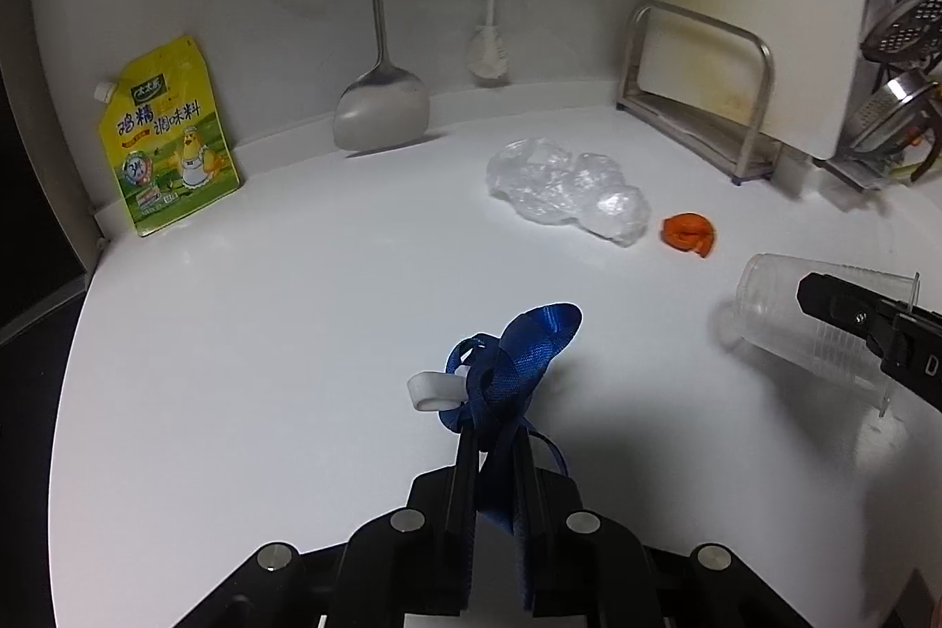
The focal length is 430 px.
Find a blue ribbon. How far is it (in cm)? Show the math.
Position in the image: (507, 366)
Edges: (495, 521), (515, 318)
Apparent size = √((515 − 495)² + (521 − 318)²) = 204 px
Actual size ≈ 6.2 cm
Distance = focal length × actual size ÷ apparent size = 430 × 6.2 ÷ 204 = 13.1 cm
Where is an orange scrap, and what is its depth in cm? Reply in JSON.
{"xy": [685, 231], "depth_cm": 29.4}
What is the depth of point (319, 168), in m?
0.385
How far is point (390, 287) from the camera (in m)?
0.270
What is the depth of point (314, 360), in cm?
23.0
